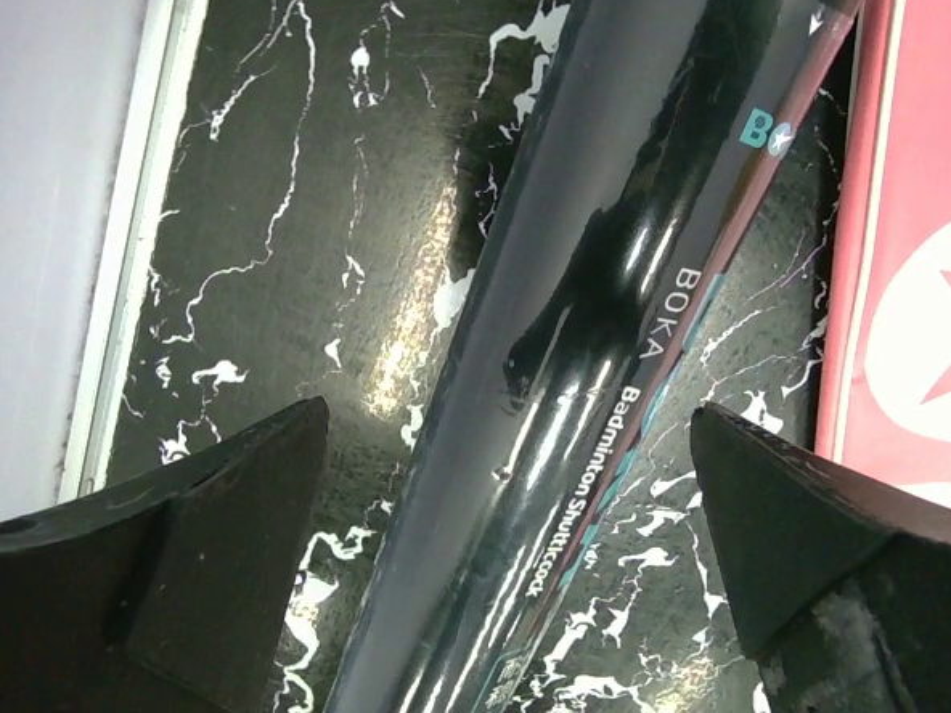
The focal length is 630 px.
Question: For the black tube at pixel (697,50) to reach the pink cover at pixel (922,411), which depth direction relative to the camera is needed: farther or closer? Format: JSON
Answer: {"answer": "farther"}

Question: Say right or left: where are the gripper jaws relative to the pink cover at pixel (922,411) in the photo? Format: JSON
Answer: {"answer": "left"}

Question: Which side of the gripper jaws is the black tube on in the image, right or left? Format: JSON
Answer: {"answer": "right"}

